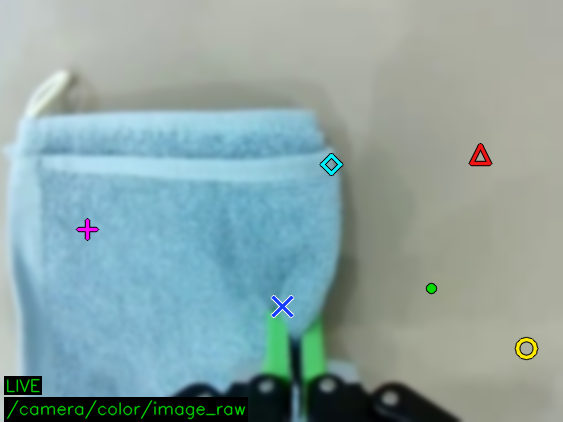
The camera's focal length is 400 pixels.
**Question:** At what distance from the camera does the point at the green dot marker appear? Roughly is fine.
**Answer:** 15 centimeters

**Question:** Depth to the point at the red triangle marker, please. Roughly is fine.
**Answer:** 13 centimeters

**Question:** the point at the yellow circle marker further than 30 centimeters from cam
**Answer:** no

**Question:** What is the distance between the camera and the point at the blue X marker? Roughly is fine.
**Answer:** 14 centimeters

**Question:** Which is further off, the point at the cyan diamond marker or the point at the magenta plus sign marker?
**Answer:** the point at the magenta plus sign marker

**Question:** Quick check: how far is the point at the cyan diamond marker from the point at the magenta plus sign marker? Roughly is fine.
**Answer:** 11 centimeters

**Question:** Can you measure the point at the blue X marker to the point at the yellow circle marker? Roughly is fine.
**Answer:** 11 centimeters

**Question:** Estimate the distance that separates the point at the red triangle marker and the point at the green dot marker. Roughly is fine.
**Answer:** 6 centimeters

